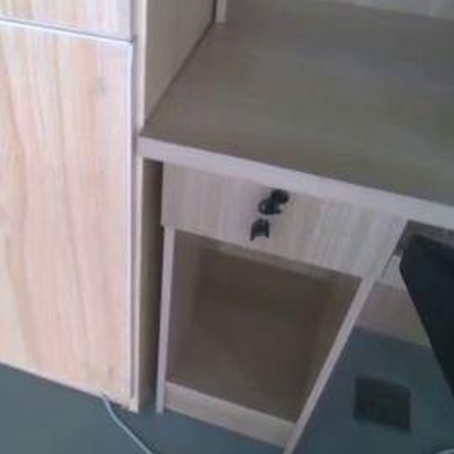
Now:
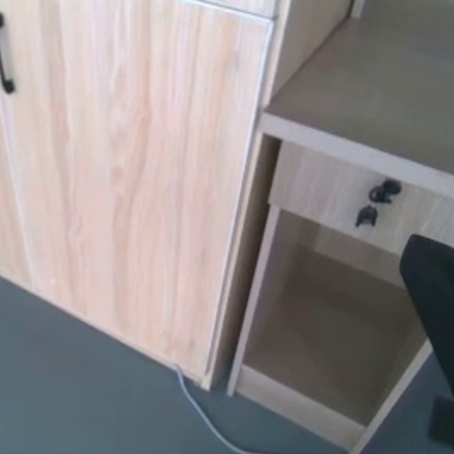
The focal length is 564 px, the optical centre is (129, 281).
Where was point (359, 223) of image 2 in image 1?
[254, 236]
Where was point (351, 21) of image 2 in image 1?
[216, 26]
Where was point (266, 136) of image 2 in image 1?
[146, 160]
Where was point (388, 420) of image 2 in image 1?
[315, 409]
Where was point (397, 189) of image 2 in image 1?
[284, 199]
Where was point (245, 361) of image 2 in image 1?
[168, 378]
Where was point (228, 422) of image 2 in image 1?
[162, 441]
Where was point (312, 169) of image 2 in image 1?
[197, 188]
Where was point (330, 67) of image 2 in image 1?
[201, 78]
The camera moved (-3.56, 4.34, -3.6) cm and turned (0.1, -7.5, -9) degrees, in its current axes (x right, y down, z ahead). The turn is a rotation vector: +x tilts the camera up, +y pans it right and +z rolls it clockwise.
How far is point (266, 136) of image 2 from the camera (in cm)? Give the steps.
Same point in image 1: (146, 160)
Lens distortion: small
Corrected for the turn = (146, 160) rotated by (-0.1, 7.5, 9) degrees = (239, 169)
Parallax in y = 169 − 136 = 33 px
Pixels from centre = 169 − 281 = -112 px
Depth = (focal length × move down − pixels from centre × move ahead) ÷ parallax = (564 × 4.34 − (-112) × (-3.6)) ÷ 33 = (2447.76 − 403.2) ÷ 33 = 2044.56 ÷ 33 = 62.0 cm
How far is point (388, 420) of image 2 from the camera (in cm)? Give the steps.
Same point in image 1: (315, 409)
Lens distortion: small
Corrected for the turn = (315, 409) rotated by (-0.1, 7.5, 9) degrees = (377, 452)
Parallax in y = 452 − 420 = 32 px
Pixels from centre = 452 − 281 = 171 px
Depth = (focal length × move down − pixels from centre × move ahead) ÷ parallax = (564 × 4.34 − 171 × (-3.6)) ÷ 32 = (2447.76 − (-615.6)) ÷ 32 = 3063.36 ÷ 32 = 95.7 cm
